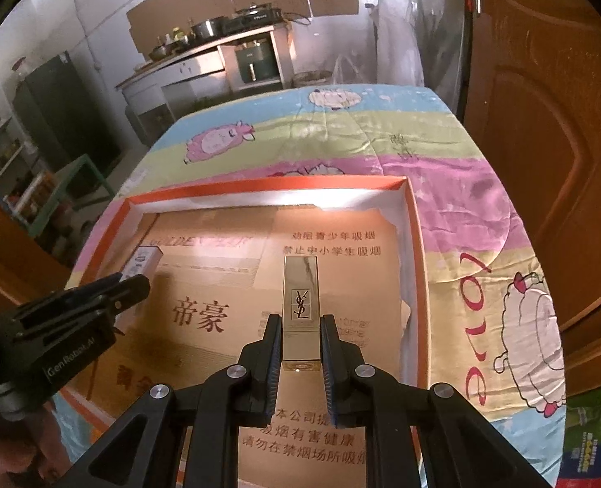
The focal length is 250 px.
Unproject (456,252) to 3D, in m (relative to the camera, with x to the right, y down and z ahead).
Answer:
(0.121, 0.005, 0.172)

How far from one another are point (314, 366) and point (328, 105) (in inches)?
14.40

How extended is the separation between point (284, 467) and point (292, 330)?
0.294 ft

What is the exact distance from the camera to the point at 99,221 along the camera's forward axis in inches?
11.68

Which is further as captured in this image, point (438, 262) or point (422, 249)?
point (438, 262)

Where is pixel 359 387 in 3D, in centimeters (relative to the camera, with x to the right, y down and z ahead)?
(1.9, 4.6, 7.1)

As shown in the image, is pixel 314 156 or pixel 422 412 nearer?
pixel 422 412

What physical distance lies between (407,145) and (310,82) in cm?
148.5

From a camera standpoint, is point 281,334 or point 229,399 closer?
point 229,399

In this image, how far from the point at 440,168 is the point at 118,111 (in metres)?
2.840

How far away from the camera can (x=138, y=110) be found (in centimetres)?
144.0

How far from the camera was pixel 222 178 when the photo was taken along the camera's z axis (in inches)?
11.03

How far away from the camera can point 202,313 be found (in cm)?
17.3

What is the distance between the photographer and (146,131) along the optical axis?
1622 mm

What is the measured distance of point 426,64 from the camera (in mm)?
1003

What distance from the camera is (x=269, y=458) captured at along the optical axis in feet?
0.363

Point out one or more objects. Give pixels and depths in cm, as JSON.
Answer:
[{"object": "gold lipstick case", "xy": [300, 300], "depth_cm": 12.3}, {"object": "tray", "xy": [415, 238], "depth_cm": 15.3}, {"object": "white box", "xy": [143, 259], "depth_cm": 17.9}]

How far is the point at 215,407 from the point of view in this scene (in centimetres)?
5.9
